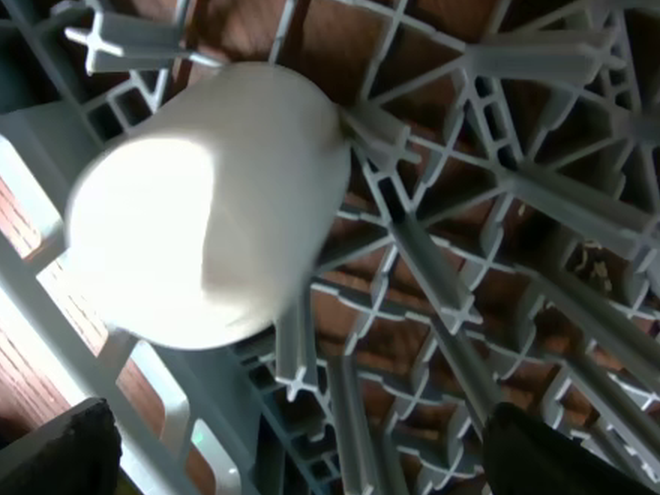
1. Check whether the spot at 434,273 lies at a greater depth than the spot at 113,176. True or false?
True.
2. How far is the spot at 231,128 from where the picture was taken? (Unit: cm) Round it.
About 13 cm.
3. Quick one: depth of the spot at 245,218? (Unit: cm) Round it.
Maybe 12 cm.
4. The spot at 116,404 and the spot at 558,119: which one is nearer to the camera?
Pretty sure it's the spot at 116,404.
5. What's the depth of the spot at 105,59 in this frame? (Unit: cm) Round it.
Its depth is about 12 cm.
